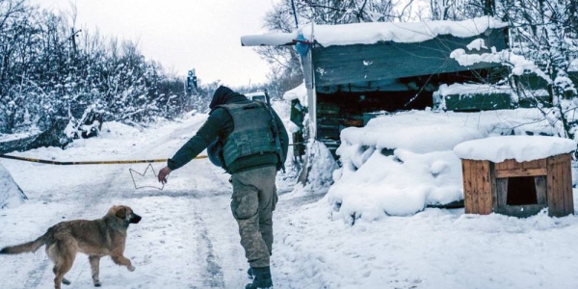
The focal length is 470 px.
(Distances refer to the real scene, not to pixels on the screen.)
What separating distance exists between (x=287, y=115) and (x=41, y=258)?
3160 cm

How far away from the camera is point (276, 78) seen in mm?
52562

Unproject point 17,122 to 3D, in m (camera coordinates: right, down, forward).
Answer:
(-10.43, -0.83, 18.06)

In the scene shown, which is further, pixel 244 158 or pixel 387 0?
pixel 387 0

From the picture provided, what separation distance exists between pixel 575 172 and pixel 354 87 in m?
5.09

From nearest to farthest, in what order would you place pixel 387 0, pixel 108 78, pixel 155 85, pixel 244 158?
1. pixel 244 158
2. pixel 387 0
3. pixel 108 78
4. pixel 155 85

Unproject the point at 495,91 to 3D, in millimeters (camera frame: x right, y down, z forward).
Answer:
(3904, -992, 8875)

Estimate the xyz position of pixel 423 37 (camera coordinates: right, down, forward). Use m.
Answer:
(2.68, -2.14, 9.37)

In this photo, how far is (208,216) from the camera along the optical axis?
7348 millimetres

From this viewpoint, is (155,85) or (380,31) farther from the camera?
(155,85)

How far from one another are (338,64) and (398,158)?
10.7ft

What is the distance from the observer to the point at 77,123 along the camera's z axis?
19406mm

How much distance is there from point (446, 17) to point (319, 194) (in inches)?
353

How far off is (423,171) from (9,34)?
16.5m

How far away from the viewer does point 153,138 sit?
81.0ft

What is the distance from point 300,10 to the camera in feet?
65.6

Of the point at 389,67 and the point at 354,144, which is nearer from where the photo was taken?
the point at 354,144

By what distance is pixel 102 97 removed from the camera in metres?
22.1

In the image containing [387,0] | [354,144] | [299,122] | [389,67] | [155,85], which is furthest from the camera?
[155,85]

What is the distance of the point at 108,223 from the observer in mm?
4633

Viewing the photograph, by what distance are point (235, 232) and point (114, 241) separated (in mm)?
2065

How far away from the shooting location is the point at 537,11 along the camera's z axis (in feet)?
20.1

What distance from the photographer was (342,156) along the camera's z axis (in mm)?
8266
